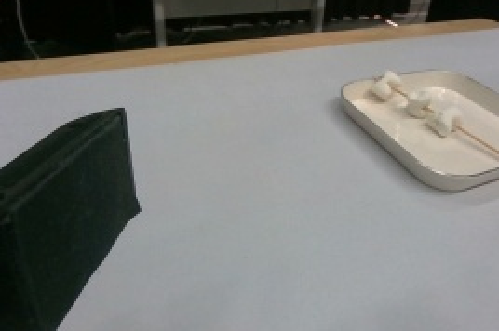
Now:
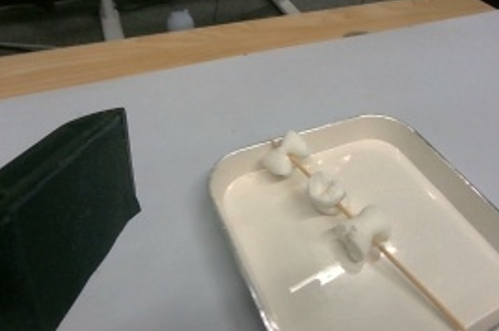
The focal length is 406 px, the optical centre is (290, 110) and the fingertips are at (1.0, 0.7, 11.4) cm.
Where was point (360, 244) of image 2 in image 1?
[446, 122]
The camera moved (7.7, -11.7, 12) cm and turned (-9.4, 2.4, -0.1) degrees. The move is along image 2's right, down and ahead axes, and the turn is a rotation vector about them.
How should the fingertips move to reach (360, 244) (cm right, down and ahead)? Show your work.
Match in image 1: (446, 122)
Lens distortion: small
With the camera's turn undone = (446, 122) rotated by (9.4, -2.4, 0.1) degrees = (428, 56)
Shift in y = 56 - 244 = -188 px
Pixels from centre = 56 - 110 = -54 px
Depth = (focal length * move down - pixels from centre * move ahead) / shift = (406 * (-11.7) - (-54) * 12) / (-188) = (-4750.2 - (-648)) / (-188) = -4102.2 / (-188) = 21.8 cm
Right of the camera = (x - centre x) * depth / focal length = (360 - 290) * 21.8 / 406 = 3.8 cm
Down from the camera = (y - centre y) * depth / focal length = (244 - 110) * 21.8 / 406 = 7.2 cm
From the fingertips = (right, down, depth) - fingertips = (3.8, 7.2, 21.8) - (1.0, 0.7, 11.4) = (2.8, 6.5, 10.4) cm
Between the fingers? no
